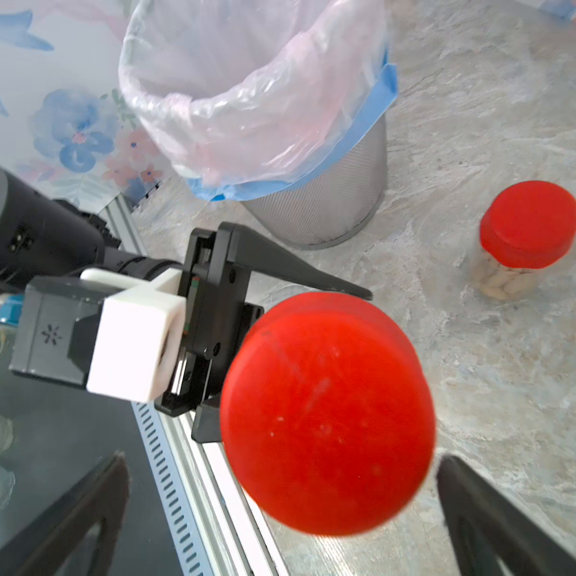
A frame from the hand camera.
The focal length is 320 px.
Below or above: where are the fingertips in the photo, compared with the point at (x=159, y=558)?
Above.
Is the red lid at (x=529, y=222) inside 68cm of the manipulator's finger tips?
Yes.
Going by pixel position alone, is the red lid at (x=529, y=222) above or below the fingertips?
Above.
